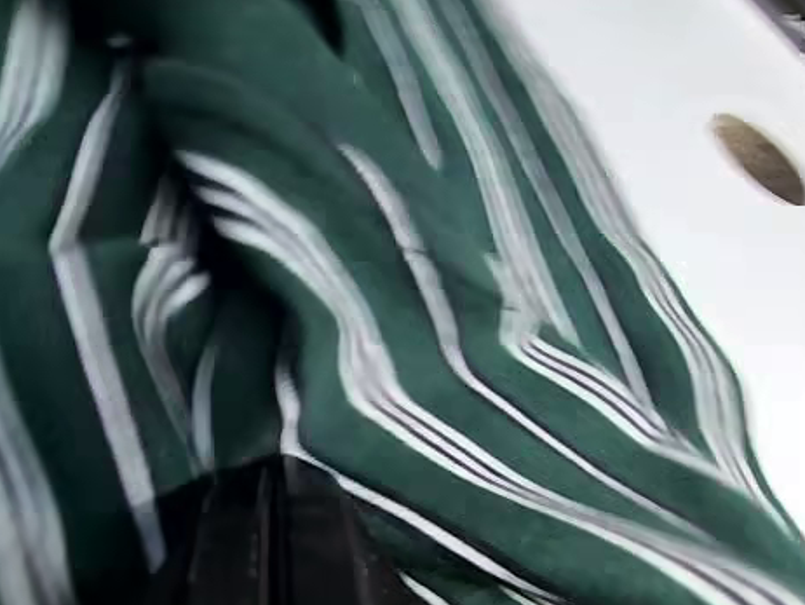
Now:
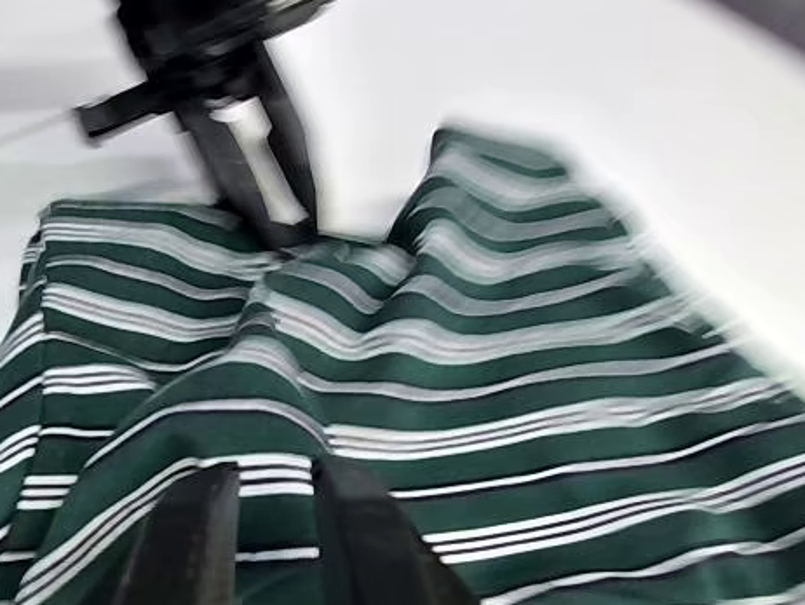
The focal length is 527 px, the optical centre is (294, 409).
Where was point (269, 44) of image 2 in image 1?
out of view
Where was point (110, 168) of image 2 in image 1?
out of view
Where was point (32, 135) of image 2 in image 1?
out of view
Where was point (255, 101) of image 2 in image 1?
out of view
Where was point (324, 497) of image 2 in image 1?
on the gripper
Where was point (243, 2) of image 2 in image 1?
out of view
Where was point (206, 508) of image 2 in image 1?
on the gripper
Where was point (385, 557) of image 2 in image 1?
on the gripper
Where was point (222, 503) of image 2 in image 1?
on the gripper
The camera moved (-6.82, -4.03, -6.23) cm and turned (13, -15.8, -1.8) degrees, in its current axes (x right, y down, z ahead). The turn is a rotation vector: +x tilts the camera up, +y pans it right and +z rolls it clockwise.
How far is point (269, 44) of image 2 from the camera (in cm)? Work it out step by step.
Same point in image 1: out of view, so can't triangulate
Depth ≈ 20.2 cm
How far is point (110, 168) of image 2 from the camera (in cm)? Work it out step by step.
Same point in image 1: out of view, so can't triangulate
Depth ≈ 26.7 cm
